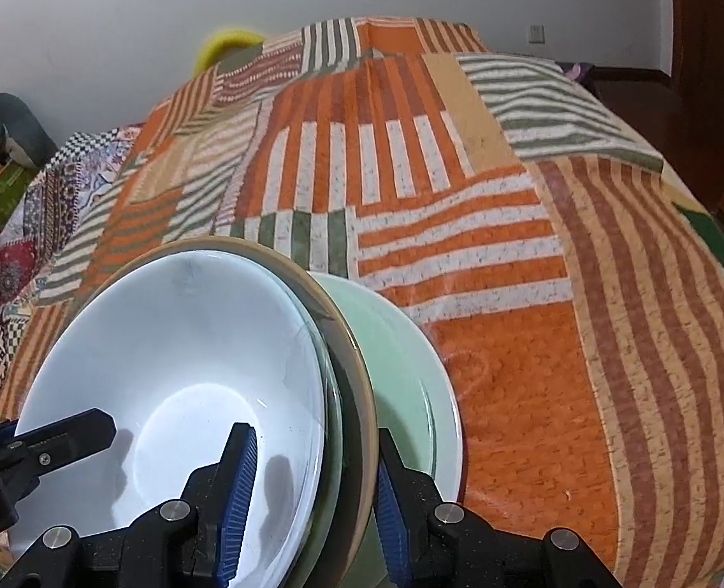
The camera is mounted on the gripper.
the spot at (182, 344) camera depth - 15 cm
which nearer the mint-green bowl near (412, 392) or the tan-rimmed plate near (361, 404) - the tan-rimmed plate
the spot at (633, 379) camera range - 16 cm
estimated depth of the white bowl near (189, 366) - 15 cm
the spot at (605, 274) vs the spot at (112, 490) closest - the spot at (112, 490)
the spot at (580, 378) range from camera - 17 cm
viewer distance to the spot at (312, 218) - 26 cm
